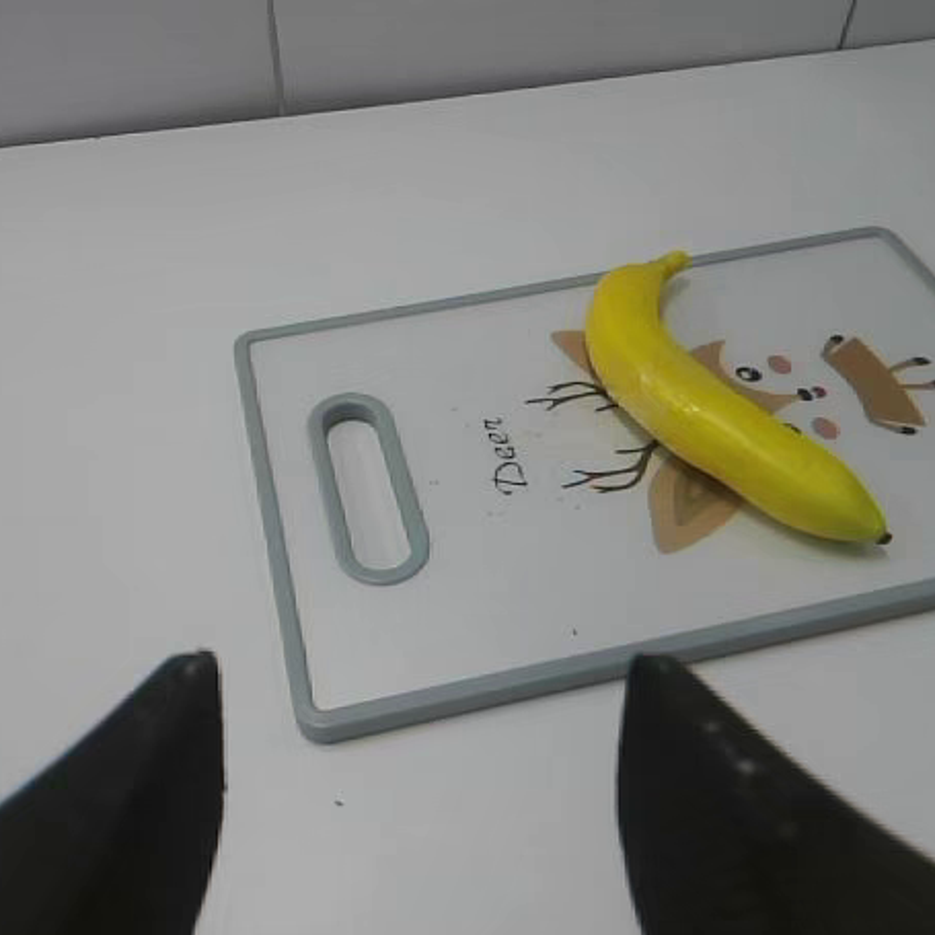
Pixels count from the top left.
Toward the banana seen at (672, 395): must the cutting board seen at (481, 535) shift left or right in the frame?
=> Right
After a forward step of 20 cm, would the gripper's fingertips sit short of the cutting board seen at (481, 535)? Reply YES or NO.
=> YES
